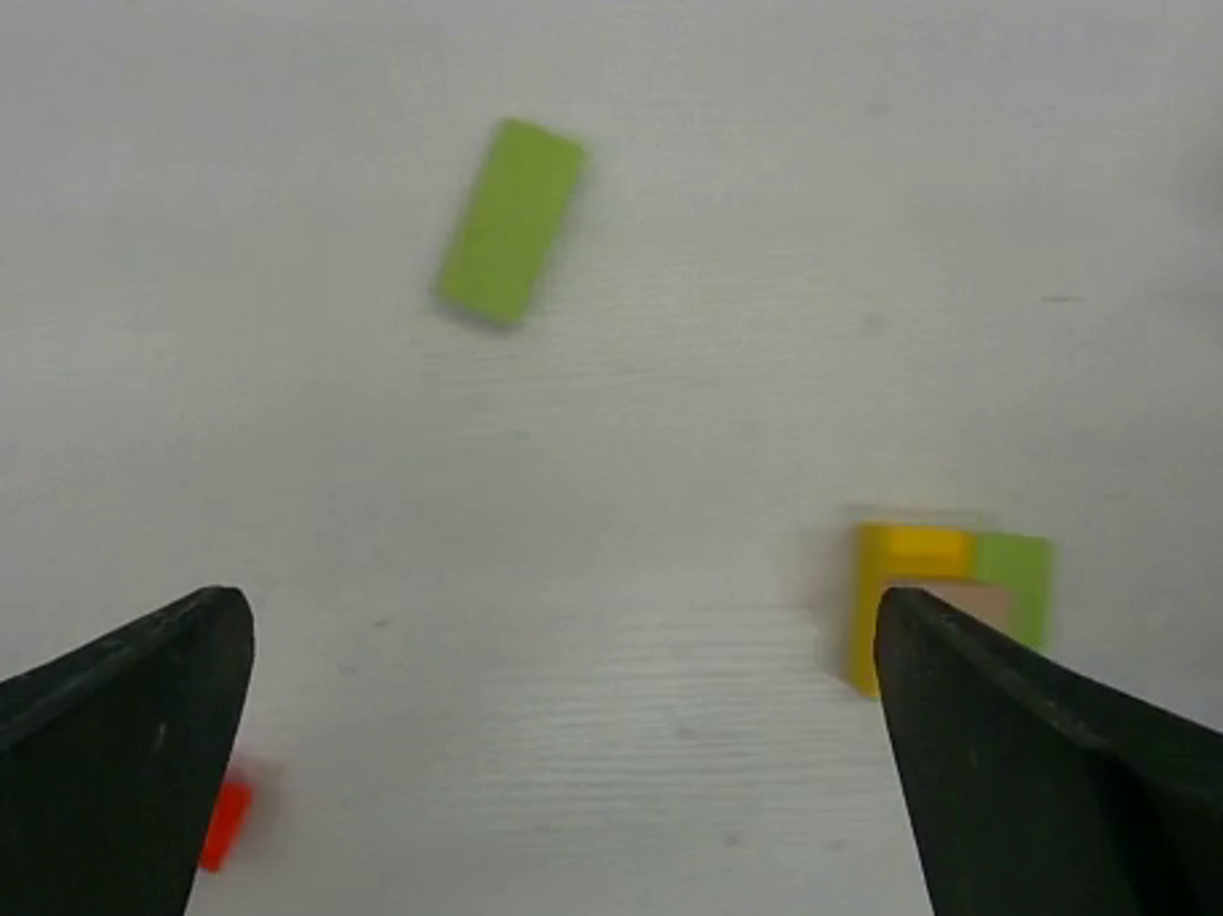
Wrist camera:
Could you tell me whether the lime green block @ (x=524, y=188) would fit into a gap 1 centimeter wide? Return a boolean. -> False
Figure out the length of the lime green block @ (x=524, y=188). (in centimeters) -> Approximately 5.5 centimeters.
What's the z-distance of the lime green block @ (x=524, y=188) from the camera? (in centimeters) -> Close to 28.7 centimeters.
